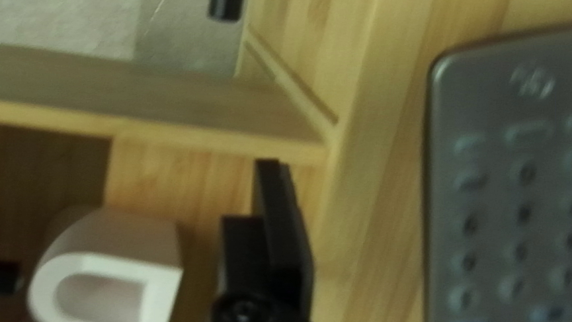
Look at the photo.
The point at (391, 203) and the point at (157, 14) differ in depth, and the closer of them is the point at (391, 203).
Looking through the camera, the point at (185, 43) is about 14 inches away.
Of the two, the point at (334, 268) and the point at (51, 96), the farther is the point at (334, 268).
